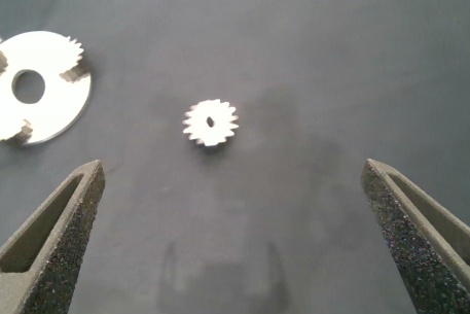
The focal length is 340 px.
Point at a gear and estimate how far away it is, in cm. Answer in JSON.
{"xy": [210, 121], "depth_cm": 36.1}
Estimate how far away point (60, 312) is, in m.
0.086
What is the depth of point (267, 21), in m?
0.407
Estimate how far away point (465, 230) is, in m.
0.088
